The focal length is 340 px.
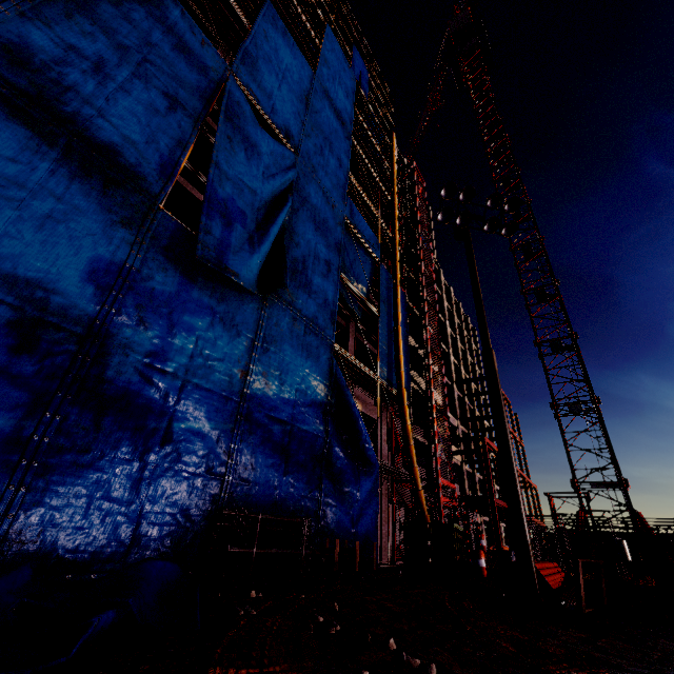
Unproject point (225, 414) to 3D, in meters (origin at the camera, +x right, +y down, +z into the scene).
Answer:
(-2.94, 2.05, 8.93)

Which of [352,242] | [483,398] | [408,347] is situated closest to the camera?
[352,242]

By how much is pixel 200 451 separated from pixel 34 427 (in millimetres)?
3257

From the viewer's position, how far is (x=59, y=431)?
5.96 metres

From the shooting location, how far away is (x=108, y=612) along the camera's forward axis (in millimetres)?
2918

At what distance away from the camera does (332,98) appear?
829 inches

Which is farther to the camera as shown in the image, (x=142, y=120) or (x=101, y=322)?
(x=142, y=120)

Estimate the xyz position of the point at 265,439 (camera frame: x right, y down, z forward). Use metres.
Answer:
(-2.08, 3.01, 9.87)

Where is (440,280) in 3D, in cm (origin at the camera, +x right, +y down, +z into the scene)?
(1314, -714, 4269)

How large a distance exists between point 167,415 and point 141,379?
0.99 metres

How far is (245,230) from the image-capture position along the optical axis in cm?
1088

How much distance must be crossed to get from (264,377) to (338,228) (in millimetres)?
9981

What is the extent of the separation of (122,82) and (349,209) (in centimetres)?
1208

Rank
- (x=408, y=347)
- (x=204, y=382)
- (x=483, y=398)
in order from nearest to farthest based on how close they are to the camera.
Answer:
(x=204, y=382), (x=408, y=347), (x=483, y=398)

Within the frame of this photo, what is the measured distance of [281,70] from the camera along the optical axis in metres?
16.3

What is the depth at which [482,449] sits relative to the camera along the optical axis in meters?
23.9

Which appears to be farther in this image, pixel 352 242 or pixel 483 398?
pixel 483 398

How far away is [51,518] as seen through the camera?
559cm

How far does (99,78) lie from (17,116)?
8.62ft

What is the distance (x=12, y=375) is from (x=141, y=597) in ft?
14.5

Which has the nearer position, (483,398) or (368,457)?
(368,457)

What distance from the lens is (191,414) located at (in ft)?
26.6

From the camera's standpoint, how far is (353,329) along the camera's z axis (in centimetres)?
1977
